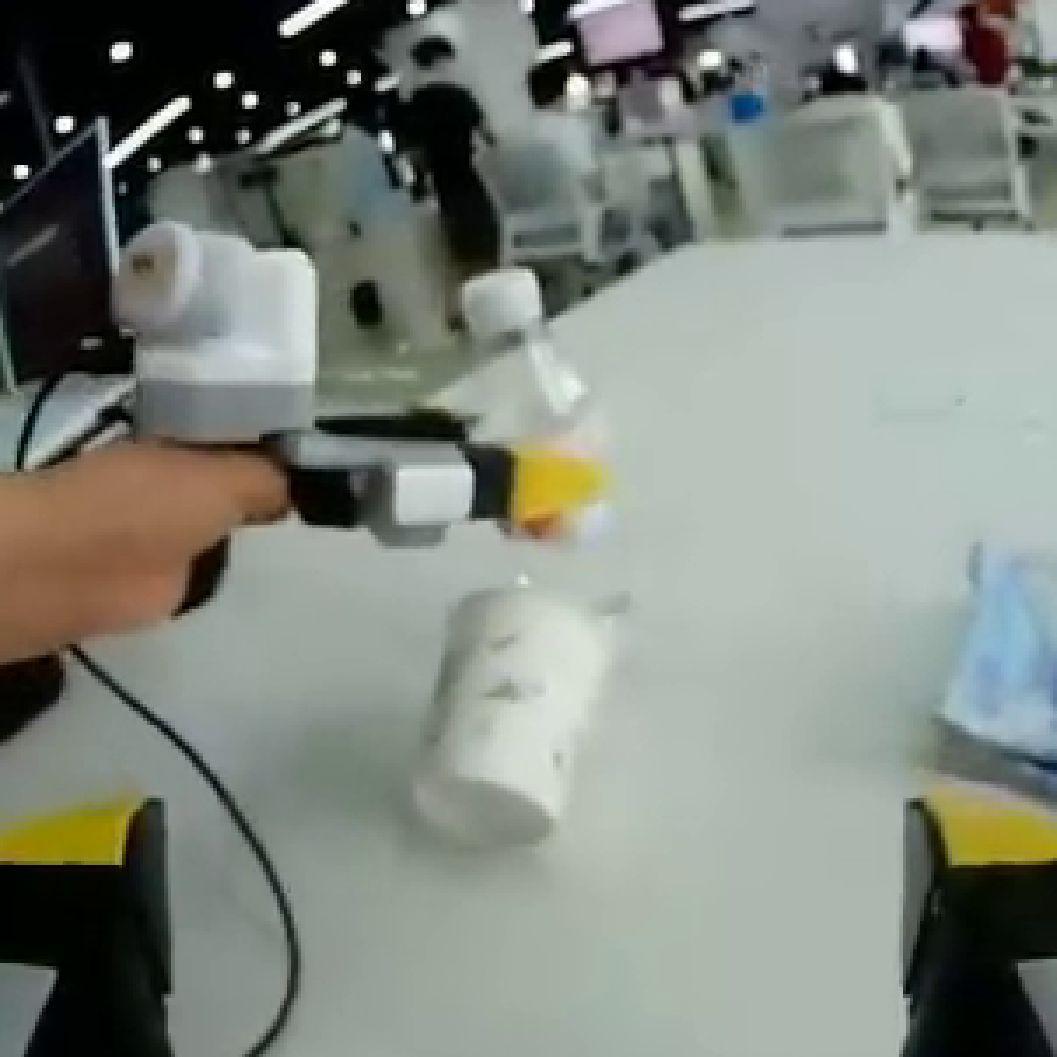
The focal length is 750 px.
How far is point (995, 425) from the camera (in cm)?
42.6
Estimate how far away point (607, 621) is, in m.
0.372
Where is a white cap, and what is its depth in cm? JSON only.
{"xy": [498, 299], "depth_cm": 29.7}
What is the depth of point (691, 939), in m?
0.205
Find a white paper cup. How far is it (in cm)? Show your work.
Location: (530, 656)
Edges: (435, 700), (581, 735)
Size in pixels = sqrt((581 - 435)^2 + (735 - 700)^2) = 150 px
True size ≈ 5.4 cm
Depth = focal length * true size / size in pixels = 750 * 5.4 / 150 = 27.0 cm
